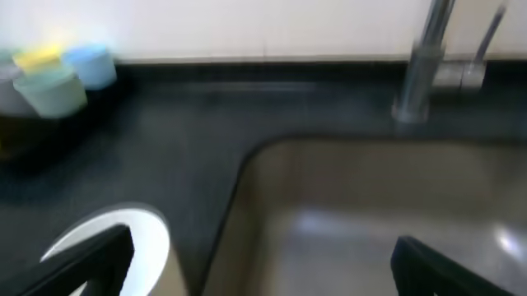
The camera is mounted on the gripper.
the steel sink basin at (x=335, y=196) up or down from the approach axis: down
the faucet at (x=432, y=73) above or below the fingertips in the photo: above
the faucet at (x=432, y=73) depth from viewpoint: 13.4 in
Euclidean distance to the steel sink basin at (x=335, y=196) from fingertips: 12.4 in
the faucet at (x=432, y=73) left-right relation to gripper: right
